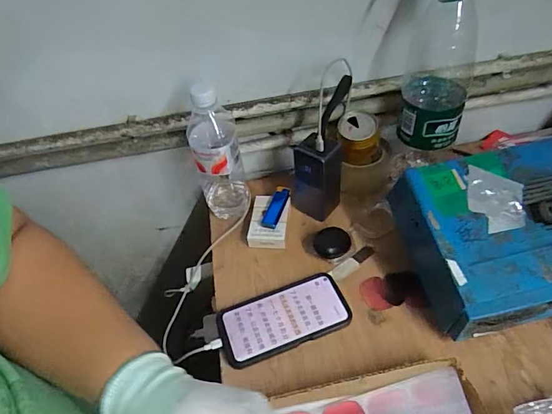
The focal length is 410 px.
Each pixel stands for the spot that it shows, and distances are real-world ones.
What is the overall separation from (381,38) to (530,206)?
0.322 meters

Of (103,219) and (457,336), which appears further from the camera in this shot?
(103,219)

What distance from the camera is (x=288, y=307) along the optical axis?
54.2cm

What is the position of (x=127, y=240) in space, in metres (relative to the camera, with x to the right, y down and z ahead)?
(-0.296, 0.066, 0.814)

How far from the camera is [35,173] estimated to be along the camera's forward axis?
65.9cm

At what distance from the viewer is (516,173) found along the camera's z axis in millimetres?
512

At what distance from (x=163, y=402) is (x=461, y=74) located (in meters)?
0.621

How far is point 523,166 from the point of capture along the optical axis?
515 mm

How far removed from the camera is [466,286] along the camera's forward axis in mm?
444

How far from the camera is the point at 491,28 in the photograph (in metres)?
0.728

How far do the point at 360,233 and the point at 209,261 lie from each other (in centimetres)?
24.3

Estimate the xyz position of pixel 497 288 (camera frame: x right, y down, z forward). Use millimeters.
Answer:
(238, 88, 441)

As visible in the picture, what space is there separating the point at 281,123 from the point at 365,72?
16.8 centimetres

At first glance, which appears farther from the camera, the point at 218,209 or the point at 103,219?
the point at 103,219

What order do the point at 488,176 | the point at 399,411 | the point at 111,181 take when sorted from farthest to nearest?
the point at 111,181, the point at 488,176, the point at 399,411

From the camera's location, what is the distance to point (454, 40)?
21.31 inches

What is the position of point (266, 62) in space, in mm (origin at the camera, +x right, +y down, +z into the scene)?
(-14, -224, 632)

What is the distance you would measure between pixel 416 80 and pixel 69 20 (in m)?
0.482

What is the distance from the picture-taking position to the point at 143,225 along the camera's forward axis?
0.796 metres

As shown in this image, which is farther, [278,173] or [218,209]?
[278,173]

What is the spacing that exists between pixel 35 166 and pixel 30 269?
35.2 cm

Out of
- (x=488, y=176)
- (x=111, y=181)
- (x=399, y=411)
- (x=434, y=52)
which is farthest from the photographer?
(x=111, y=181)

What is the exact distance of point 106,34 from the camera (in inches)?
19.48
